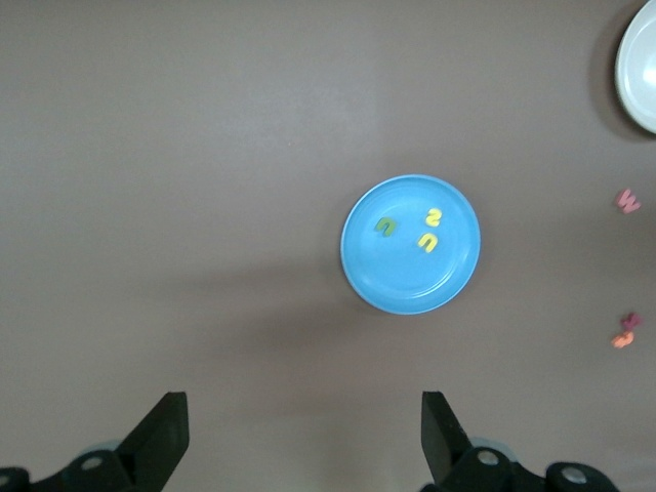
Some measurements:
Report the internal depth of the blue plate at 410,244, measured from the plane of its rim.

~1.8 cm

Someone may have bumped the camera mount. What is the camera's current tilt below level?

~80 deg

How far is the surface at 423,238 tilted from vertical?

~86 deg

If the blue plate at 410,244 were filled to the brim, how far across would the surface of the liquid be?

~18.7 cm

